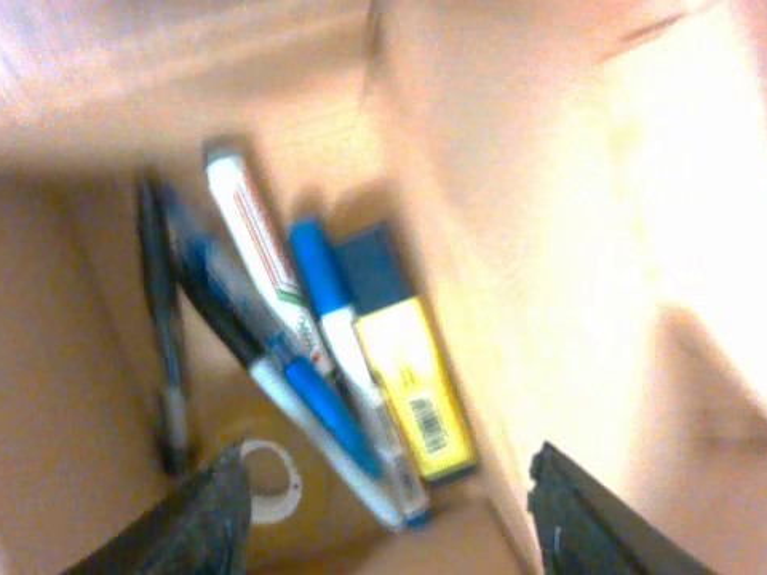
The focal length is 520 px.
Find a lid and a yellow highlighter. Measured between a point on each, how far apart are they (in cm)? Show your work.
Lid: at (365, 253), depth ≈ 20.8 cm
Yellow highlighter: at (397, 342), depth ≈ 21.1 cm
Offset across the image ≈ 3.8 cm
Depth offset = 21.1 - 20.8 = 0.3 cm
Distance = √(offset across the image² + depth offset²) = √(3.8² + 0.3²) = 3.8 cm
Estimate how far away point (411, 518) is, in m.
0.227
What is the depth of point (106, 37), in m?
0.204
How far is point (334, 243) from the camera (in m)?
0.216
